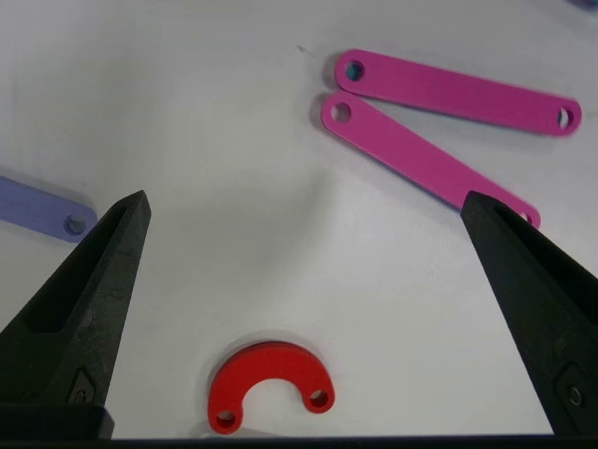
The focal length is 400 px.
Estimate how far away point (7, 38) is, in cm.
18.3
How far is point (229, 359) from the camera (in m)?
0.214
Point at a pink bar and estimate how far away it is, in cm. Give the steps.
Pixel: (402, 82)
Endpoints: (453, 115), (462, 74)
Size in the image = √((462 - 453)² + (115 - 74)²) = 42 px
Real size ≈ 2.0 cm
Distance from the camera = focal length × real size / size in the image = 400 × 2.0 / 42 = 19.0 cm
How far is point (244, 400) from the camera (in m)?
0.219
